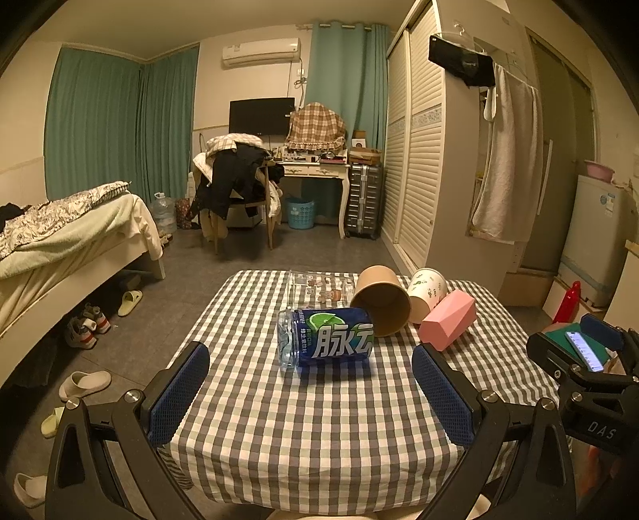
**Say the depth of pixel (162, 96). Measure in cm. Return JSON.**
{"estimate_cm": 223}

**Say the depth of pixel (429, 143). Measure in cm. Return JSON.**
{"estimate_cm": 122}

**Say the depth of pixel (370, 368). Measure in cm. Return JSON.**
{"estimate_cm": 29}

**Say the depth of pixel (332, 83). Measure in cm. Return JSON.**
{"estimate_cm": 206}

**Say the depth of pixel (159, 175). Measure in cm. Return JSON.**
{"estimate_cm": 274}

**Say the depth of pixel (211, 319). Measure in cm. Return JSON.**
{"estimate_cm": 36}

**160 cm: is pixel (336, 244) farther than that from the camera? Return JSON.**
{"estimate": true}

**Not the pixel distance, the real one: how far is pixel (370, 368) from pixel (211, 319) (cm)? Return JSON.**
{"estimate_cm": 25}

